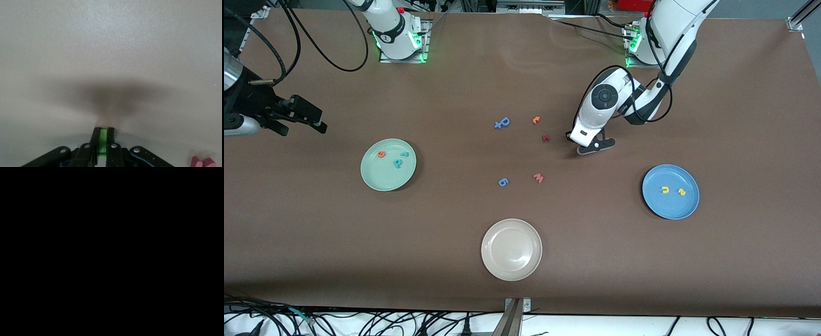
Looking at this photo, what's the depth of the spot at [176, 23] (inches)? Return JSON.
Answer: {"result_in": 5.3}
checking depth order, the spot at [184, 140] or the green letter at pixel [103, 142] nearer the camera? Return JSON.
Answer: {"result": "green letter at pixel [103, 142]"}
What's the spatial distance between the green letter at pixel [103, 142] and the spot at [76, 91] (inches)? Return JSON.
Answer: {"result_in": 2.5}
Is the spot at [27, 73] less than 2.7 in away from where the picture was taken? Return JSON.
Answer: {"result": false}
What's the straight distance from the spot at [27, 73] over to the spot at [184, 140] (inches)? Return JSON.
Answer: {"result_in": 7.8}
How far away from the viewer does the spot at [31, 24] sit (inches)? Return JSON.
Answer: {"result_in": 5.3}
